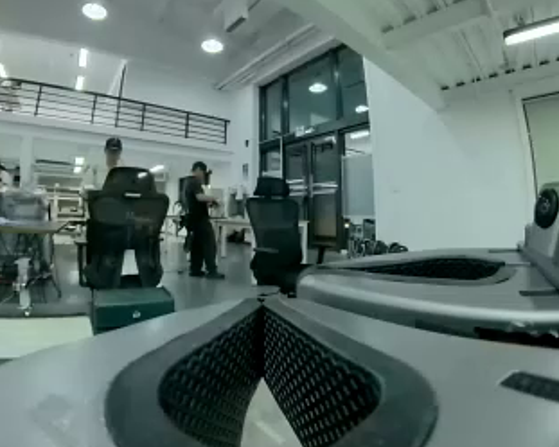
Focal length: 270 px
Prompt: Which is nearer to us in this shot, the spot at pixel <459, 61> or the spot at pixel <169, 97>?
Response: the spot at pixel <459, 61>

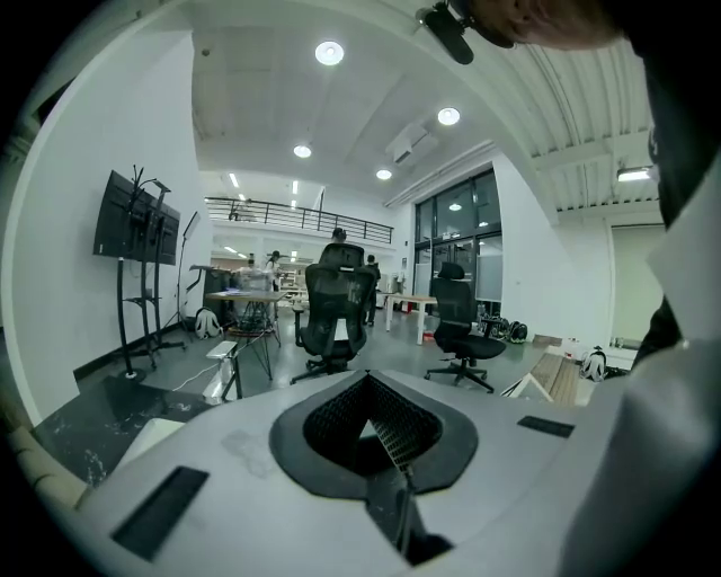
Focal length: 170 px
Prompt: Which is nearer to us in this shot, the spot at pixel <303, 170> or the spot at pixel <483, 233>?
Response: the spot at pixel <483, 233>

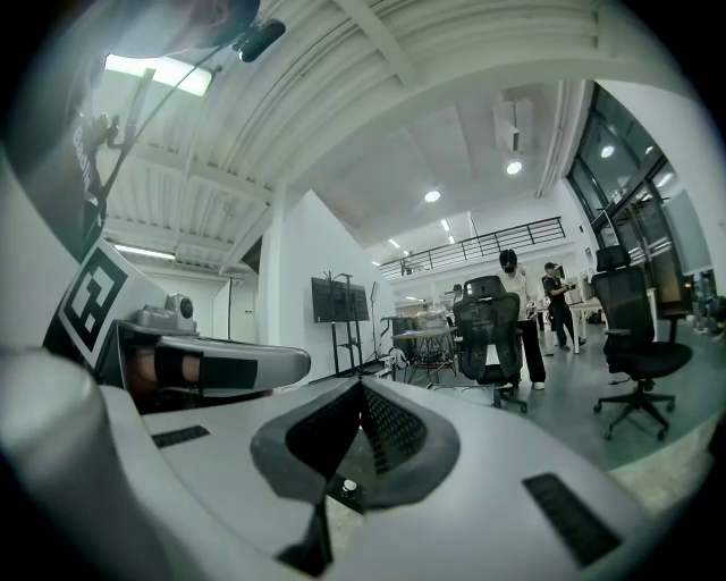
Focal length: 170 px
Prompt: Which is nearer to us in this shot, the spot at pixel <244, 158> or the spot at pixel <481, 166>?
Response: the spot at pixel <244, 158>

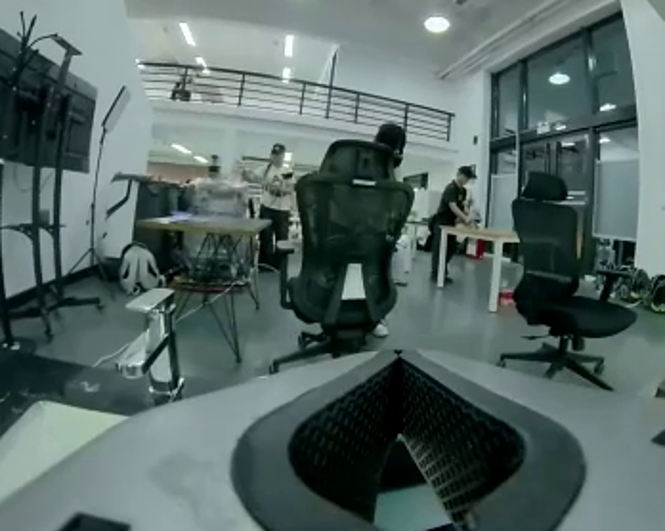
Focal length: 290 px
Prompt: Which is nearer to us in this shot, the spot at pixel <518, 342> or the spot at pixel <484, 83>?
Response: the spot at pixel <518, 342>

